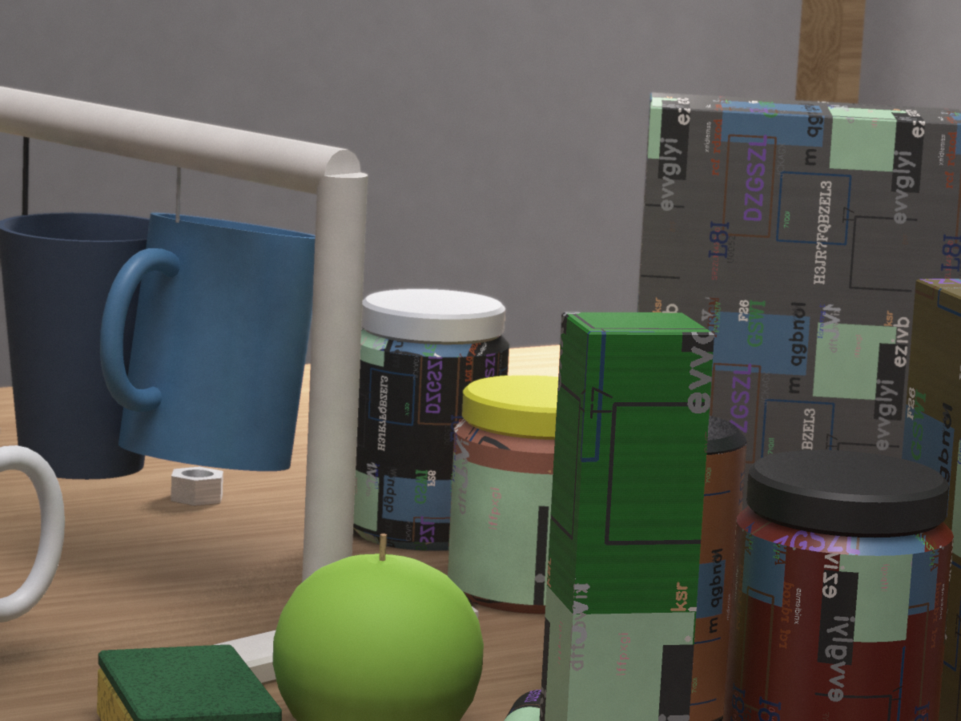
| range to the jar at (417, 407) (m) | 1.4 |
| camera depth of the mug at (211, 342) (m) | 1.3 |
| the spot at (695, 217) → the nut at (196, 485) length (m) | 0.3 |
